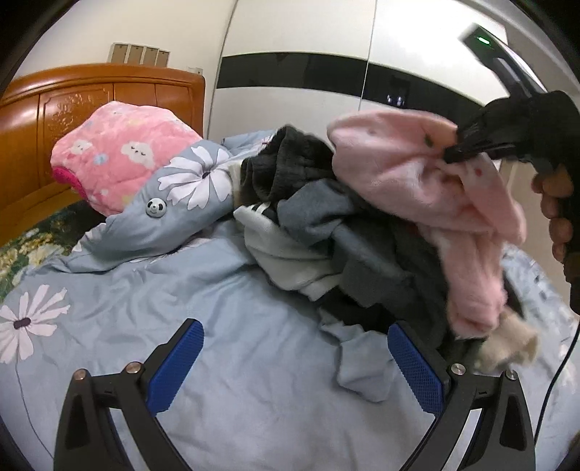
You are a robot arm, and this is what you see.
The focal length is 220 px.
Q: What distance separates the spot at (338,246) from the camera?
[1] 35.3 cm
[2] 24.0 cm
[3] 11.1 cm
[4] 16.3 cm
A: [2] 24.0 cm
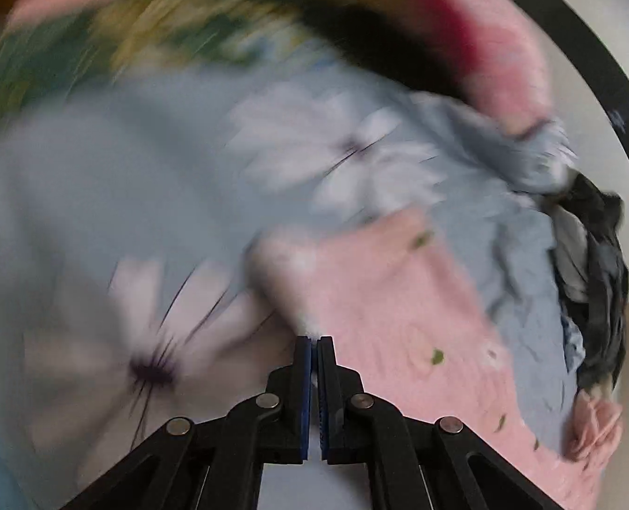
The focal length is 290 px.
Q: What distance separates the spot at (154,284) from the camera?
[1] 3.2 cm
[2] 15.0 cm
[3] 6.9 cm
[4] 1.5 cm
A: [2] 15.0 cm
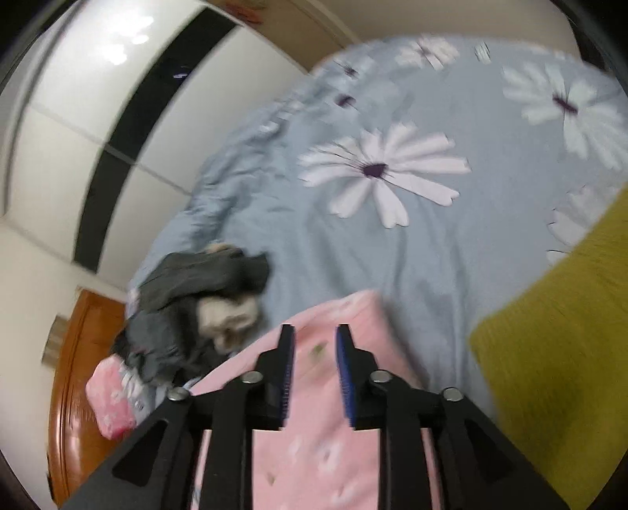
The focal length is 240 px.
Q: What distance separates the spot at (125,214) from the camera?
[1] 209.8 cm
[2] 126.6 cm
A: [2] 126.6 cm
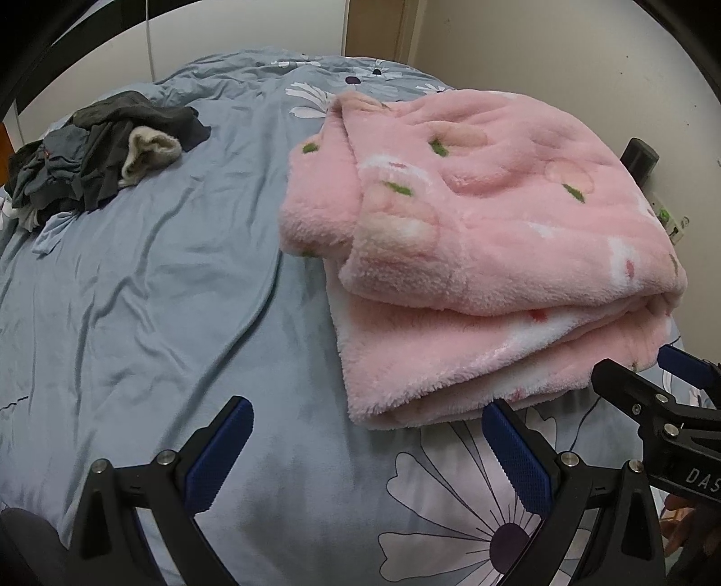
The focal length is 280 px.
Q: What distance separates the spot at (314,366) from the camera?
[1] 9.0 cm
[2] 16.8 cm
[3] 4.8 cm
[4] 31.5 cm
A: [2] 16.8 cm
